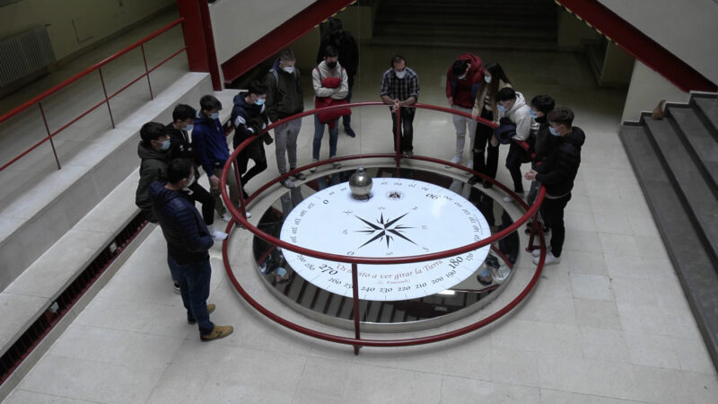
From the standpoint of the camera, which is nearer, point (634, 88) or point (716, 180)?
point (716, 180)

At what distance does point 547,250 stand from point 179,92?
19.6ft

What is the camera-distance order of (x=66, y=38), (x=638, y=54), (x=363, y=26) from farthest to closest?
(x=363, y=26) → (x=66, y=38) → (x=638, y=54)

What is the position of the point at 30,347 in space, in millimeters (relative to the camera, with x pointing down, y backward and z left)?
(1314, -4879, 2956)

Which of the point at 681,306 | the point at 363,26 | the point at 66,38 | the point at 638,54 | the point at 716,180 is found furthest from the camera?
the point at 363,26

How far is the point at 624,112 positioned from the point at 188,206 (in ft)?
23.4

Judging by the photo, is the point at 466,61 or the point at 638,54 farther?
the point at 638,54

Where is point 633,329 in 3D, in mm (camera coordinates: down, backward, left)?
(1203, -5094, -2579)

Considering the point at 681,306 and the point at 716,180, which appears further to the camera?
the point at 716,180

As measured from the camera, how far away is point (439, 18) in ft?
43.5

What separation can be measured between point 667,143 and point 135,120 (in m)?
7.53

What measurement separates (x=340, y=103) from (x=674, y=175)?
14.7 feet

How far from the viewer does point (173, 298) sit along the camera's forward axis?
558 centimetres

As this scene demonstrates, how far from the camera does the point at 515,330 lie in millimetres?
5121

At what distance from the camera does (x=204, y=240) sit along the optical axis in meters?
4.43

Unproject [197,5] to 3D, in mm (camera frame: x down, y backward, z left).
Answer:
(-3110, -8586, 2555)

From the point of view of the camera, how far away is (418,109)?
9.63 meters

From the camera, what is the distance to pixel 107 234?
6.04 metres

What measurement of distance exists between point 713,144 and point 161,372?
7.20 meters

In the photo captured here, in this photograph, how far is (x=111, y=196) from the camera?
673 centimetres

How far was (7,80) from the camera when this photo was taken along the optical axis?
28.8 feet

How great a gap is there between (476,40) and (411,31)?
155 cm

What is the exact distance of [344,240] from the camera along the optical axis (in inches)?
240
